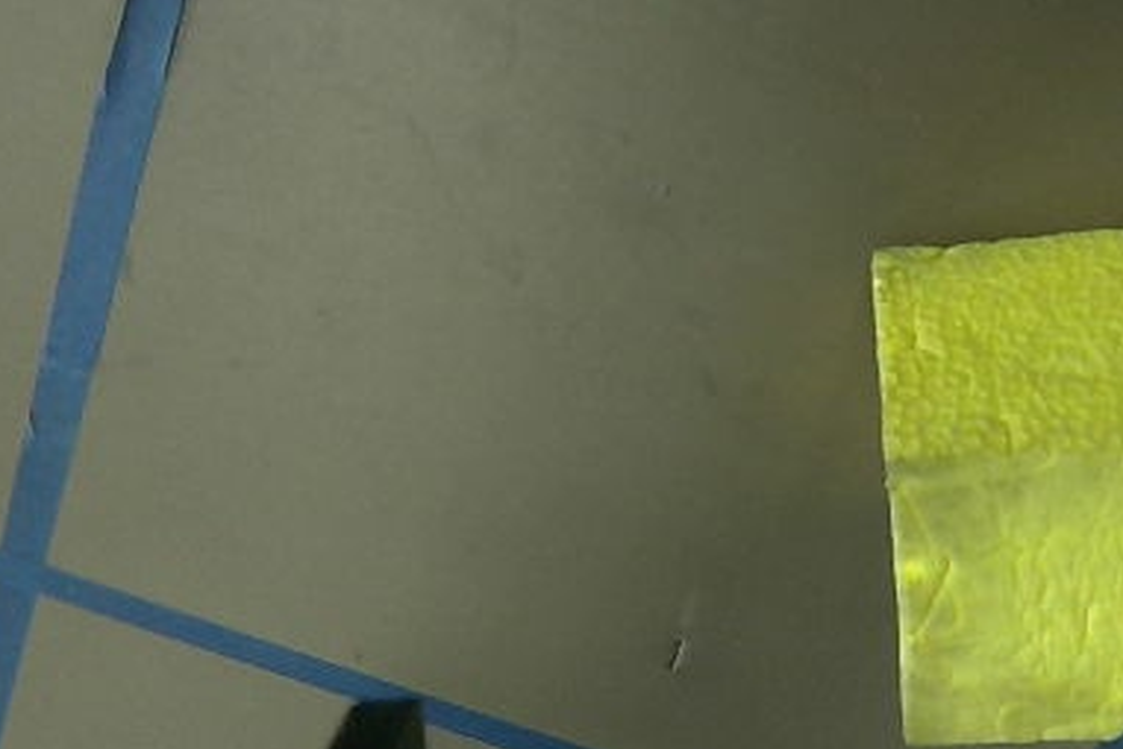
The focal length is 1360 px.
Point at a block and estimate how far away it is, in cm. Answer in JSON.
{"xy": [1083, 483], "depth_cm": 18.1}
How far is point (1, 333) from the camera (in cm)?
25.3
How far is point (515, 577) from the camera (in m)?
0.280
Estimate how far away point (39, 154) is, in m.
0.231
